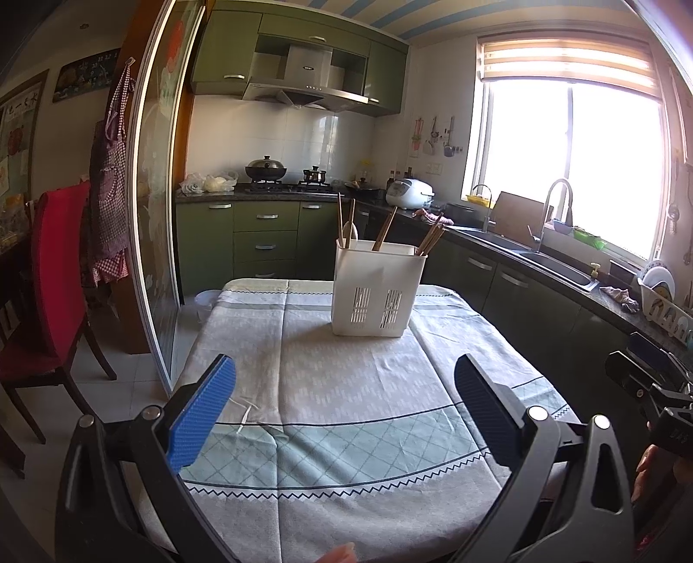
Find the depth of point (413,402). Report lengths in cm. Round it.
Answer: 33cm
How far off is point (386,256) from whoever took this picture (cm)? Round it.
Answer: 40cm
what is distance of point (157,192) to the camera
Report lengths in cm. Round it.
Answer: 100cm
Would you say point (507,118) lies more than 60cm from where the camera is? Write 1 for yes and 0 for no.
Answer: 1
